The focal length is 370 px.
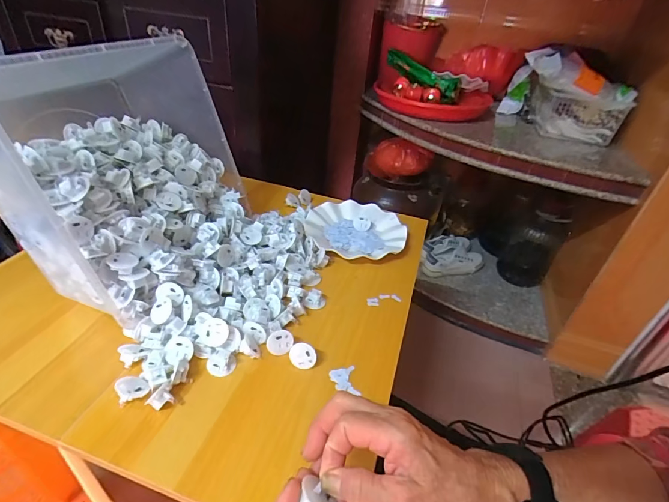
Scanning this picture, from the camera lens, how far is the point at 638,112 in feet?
3.00

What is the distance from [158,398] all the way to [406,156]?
1.05 m

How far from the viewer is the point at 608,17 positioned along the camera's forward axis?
106.8cm

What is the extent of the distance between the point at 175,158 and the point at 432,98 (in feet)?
2.52

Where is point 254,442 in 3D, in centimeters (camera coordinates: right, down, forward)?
(-8.2, 19.7, 38.0)

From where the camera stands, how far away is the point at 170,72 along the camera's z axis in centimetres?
55.4

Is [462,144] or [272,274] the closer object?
[272,274]

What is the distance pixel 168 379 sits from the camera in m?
0.41

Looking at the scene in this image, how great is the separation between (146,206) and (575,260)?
3.794 feet

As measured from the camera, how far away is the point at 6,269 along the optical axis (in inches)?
20.08

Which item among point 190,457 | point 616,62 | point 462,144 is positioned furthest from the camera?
point 616,62

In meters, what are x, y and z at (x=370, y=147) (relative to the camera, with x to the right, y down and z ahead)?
(0.146, -0.417, 1.489)

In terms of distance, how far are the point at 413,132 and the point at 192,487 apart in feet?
3.20

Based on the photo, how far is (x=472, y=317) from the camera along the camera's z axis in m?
1.19

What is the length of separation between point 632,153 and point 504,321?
566mm

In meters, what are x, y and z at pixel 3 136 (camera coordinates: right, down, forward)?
(-0.293, -0.102, 0.327)

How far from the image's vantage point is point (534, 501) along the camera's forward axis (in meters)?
0.27

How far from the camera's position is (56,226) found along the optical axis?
36.8 centimetres

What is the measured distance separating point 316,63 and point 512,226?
2.963ft

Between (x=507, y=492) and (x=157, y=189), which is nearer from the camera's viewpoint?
(x=507, y=492)

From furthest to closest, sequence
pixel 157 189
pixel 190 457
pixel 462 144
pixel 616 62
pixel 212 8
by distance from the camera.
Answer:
pixel 616 62 → pixel 462 144 → pixel 212 8 → pixel 157 189 → pixel 190 457

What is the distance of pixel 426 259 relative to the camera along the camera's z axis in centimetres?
131.6

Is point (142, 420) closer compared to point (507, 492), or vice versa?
point (507, 492)
